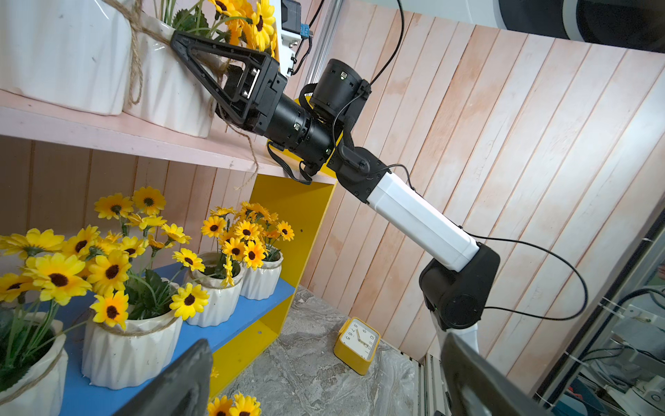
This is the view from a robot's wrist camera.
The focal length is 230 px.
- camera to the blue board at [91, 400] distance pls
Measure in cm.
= 23.4
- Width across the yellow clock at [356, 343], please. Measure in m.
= 0.104
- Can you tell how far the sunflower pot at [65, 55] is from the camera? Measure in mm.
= 133
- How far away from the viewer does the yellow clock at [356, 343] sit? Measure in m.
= 0.626
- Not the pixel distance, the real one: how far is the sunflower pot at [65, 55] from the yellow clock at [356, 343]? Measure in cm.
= 68.3
